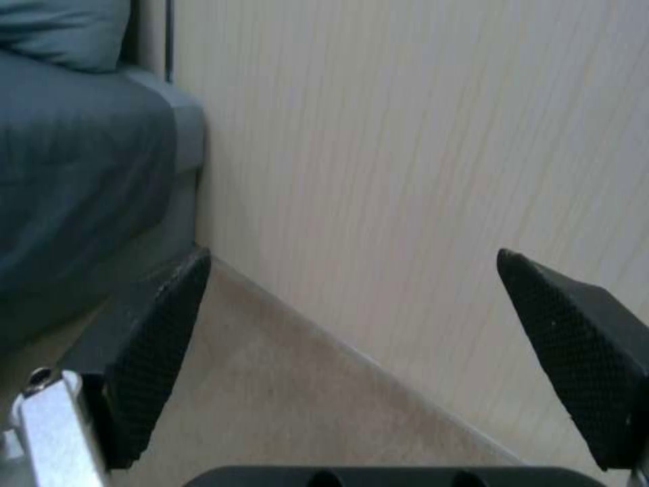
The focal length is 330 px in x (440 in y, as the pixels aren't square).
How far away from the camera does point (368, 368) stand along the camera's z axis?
2.266ft

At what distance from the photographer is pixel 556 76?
41.5 cm

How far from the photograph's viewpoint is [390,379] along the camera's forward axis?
677 millimetres

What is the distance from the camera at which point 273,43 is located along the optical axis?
58.4 cm

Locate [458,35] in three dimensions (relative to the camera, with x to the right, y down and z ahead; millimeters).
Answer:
(182, -217, 451)

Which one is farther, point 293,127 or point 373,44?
point 293,127

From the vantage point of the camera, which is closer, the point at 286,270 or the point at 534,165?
the point at 534,165

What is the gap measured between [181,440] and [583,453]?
65.4cm

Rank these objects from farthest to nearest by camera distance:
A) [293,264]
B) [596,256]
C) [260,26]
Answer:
[293,264]
[260,26]
[596,256]

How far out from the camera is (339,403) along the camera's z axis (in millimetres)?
615

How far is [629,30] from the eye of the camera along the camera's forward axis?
1.226ft

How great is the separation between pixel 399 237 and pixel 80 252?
52.5cm

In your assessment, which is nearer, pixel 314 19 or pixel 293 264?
pixel 314 19

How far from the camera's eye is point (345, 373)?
26.35 inches

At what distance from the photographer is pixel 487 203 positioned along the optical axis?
0.497 meters

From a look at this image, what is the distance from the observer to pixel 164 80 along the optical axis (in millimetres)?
722

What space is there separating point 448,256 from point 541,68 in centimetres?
23.8

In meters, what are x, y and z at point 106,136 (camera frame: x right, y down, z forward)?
(-0.345, -0.127, 0.511)

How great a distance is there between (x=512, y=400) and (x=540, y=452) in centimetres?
8.8

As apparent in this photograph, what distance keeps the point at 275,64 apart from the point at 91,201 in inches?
13.67

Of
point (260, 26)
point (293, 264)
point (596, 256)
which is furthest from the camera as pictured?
point (293, 264)

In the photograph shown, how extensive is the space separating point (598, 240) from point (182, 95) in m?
0.736

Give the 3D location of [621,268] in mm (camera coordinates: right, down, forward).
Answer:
(401, 25, 442)
